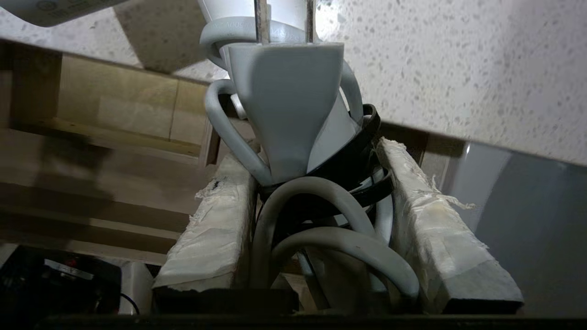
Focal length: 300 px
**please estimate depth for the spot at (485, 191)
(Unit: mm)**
482 mm

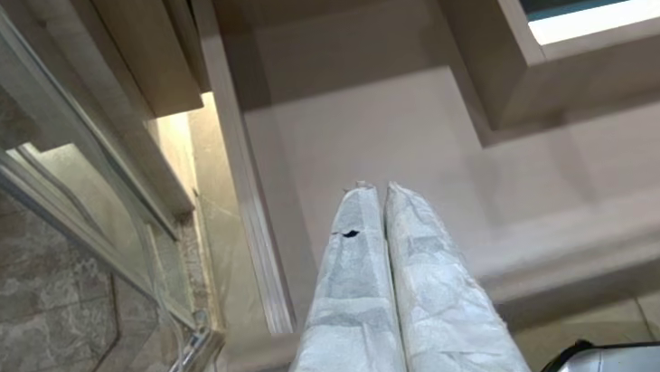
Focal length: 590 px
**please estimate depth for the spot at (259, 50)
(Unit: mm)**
644 mm

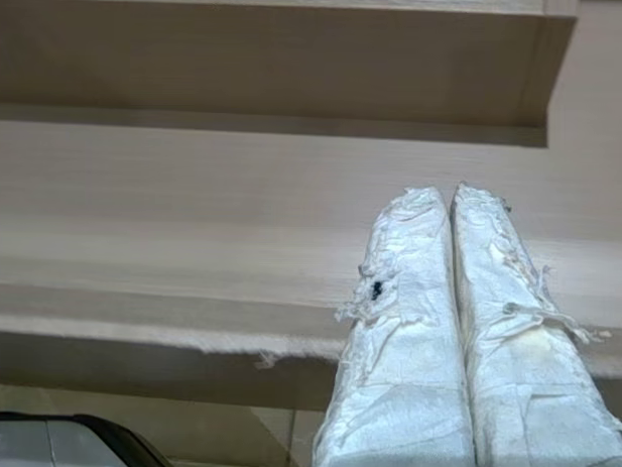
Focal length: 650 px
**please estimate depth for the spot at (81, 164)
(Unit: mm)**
466 mm

